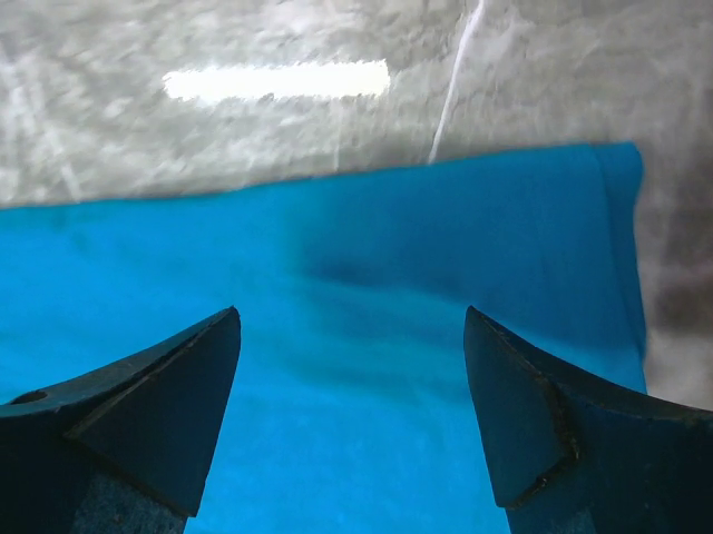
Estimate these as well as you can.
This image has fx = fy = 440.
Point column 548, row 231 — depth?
approx. 0.144 m
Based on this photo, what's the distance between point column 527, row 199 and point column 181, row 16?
approx. 0.130 m
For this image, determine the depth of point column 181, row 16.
approx. 0.145 m
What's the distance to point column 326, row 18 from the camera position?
approx. 0.135 m
